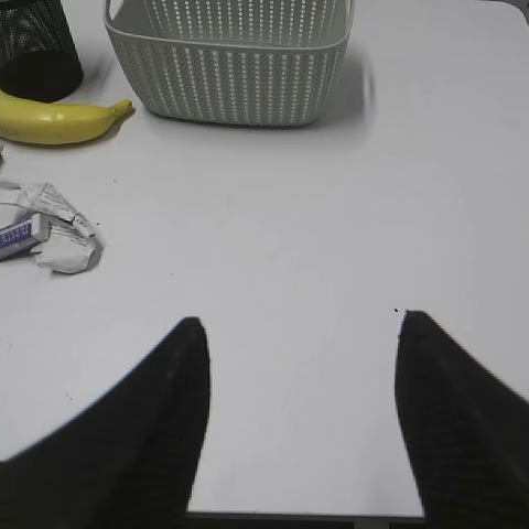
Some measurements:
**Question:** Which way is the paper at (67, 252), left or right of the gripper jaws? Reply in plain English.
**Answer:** Left for the paper at (67, 252).

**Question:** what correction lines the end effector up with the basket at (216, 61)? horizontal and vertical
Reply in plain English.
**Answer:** Go 6.4 centimetres left and 2.8 centimetres up.

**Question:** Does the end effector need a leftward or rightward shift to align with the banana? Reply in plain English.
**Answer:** For the banana, it's left.

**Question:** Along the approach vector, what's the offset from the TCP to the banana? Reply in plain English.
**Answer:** It's 35.9 centimetres.

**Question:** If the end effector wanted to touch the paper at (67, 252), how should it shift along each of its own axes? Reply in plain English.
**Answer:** Move 17.0 centimetres left, 9.7 centimetres down and 26.6 centimetres forward.

